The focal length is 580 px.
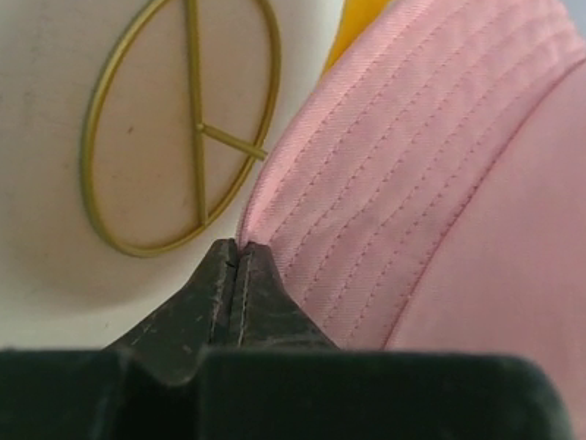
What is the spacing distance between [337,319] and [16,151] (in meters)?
0.124

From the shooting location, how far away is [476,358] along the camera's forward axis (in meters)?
0.036

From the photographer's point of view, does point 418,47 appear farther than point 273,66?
No

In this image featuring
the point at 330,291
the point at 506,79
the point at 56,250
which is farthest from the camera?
the point at 56,250

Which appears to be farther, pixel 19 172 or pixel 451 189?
pixel 19 172

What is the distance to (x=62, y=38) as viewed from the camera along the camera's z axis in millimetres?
190

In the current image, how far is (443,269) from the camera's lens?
16.7 centimetres

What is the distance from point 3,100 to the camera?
180 millimetres

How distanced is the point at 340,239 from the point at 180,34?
13.7cm

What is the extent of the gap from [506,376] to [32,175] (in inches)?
7.93

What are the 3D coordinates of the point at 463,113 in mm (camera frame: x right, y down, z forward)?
(50, -31, 171)

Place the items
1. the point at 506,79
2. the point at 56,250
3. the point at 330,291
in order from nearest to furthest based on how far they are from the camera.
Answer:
the point at 330,291, the point at 506,79, the point at 56,250

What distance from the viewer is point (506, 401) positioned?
1.33 inches

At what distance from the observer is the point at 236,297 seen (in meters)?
0.107

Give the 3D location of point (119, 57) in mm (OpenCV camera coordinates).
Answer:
(-66, -62, 214)

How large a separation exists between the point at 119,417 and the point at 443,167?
0.141 meters

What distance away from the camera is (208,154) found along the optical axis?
30.1 centimetres

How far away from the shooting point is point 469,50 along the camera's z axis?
170 mm

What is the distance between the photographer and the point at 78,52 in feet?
0.652

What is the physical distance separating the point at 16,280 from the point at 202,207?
118 mm

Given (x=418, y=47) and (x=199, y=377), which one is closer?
(x=199, y=377)

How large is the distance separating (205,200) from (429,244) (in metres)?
0.177

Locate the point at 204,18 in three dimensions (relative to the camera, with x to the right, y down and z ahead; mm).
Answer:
(-40, -90, 252)
